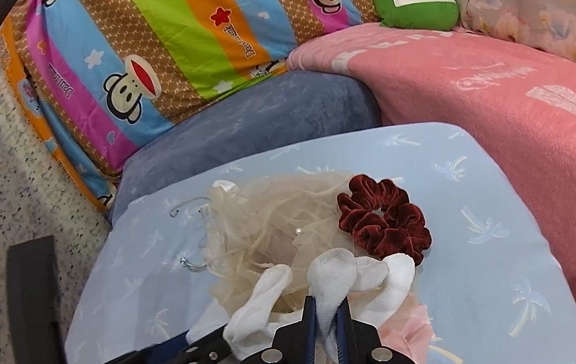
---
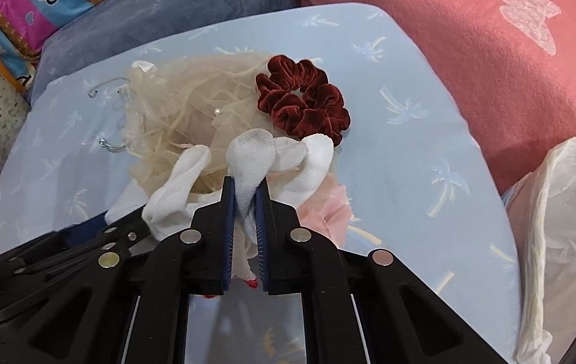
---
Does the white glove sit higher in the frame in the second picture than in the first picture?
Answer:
Yes
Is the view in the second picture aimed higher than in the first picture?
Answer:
No
